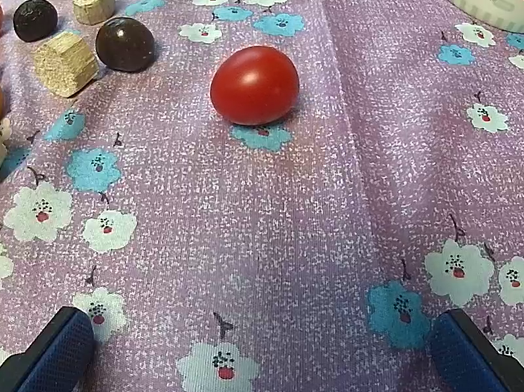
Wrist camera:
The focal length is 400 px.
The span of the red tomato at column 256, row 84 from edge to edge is 3 cm.
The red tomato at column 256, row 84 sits 14 cm from the camera.
